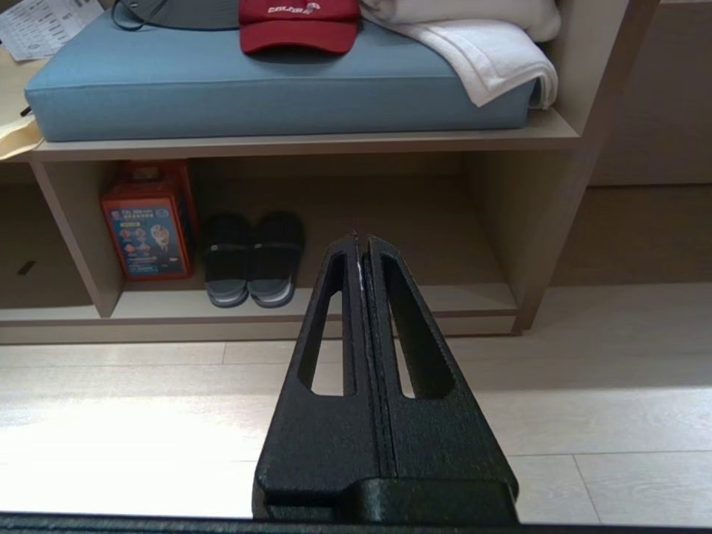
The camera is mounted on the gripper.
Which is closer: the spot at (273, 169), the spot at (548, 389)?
The spot at (548, 389), it seems.
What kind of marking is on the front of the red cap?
White lettering and a small logo
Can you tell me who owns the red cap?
No, I can't tell who owns it
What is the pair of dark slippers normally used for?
Wearing on the feet
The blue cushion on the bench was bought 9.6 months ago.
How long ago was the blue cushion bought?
9.6 months ago
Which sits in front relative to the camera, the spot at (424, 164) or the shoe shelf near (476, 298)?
the shoe shelf near (476, 298)
